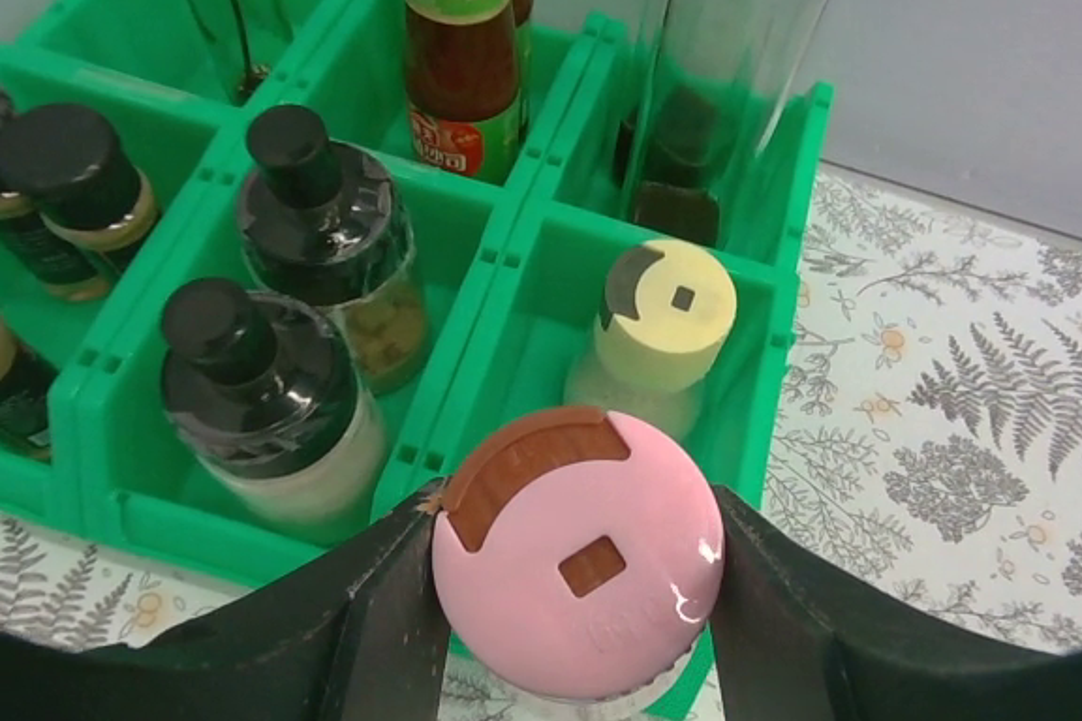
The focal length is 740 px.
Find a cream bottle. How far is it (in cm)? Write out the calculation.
Pixel: (265, 397)
Opposite edges: (203, 465), (345, 344)
Span in pixels = √((345 − 203)² + (465 − 344)²) = 187 px
True span ≈ 5.7 cm
Depth = focal length × true span ÷ span in pixels = 740 × 5.7 ÷ 187 = 22.6 cm
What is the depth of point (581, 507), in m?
0.124
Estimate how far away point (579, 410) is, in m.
0.130
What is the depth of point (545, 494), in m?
0.125
